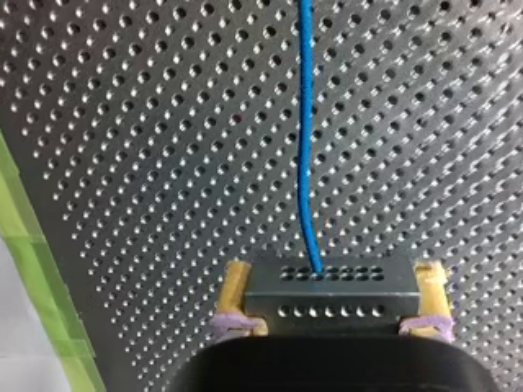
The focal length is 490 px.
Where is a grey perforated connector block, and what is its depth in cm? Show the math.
Location: (352, 299)
Edges: (245, 295), (419, 295)
Apparent span = 419 - 245 = 174 px
Actual span: about 3.9 cm
Distance from the camera = focal length * actual span / apparent span = 490 * 3.9 / 174 = 11.0 cm
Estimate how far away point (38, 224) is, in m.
0.437
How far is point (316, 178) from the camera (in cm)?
39.8
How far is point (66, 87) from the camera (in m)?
0.375
